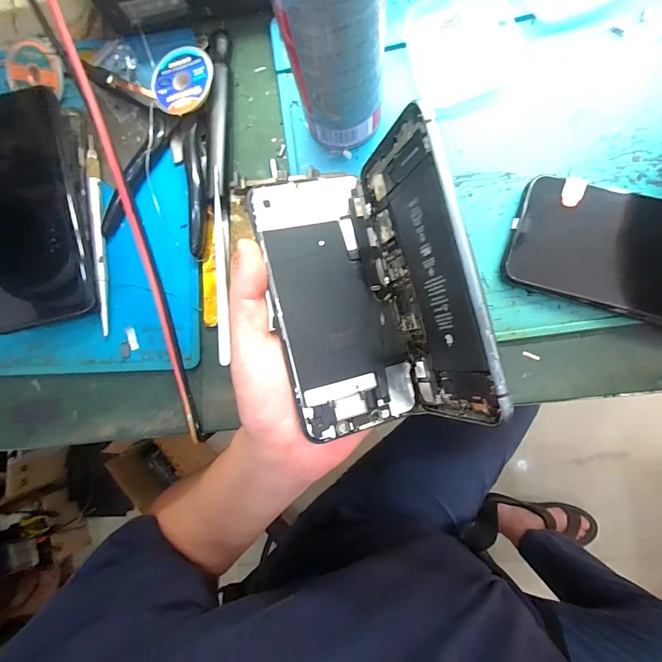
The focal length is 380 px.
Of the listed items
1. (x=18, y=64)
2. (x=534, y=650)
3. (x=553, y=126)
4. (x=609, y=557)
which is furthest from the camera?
(x=609, y=557)

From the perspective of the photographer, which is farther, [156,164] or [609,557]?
[609,557]

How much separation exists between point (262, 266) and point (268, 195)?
0.137ft

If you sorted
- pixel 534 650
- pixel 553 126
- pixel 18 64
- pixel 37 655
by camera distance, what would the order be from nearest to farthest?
pixel 37 655 < pixel 553 126 < pixel 18 64 < pixel 534 650

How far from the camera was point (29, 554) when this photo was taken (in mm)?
930

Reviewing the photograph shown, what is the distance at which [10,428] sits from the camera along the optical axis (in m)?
0.28

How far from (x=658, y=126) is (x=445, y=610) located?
14.57 inches

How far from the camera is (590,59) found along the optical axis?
0.24 m

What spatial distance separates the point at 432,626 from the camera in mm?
267

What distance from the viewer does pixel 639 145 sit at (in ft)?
0.78

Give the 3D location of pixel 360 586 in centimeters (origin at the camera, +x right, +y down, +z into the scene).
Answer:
(2.3, 19.8, 29.0)

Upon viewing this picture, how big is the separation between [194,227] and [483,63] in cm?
22.1

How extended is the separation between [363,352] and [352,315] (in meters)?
0.02

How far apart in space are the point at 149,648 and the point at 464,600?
0.25m

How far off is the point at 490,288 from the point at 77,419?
303 millimetres

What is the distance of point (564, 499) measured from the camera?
0.92 m

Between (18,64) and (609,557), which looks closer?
(18,64)

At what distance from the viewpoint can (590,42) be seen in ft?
0.79

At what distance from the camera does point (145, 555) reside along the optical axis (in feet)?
0.89

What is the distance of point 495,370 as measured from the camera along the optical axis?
6.23 inches

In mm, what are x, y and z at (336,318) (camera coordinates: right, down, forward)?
(3, -7, 216)

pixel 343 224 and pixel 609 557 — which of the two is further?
pixel 609 557

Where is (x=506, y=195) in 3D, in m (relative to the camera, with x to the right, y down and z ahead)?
(0.115, -0.088, 0.247)
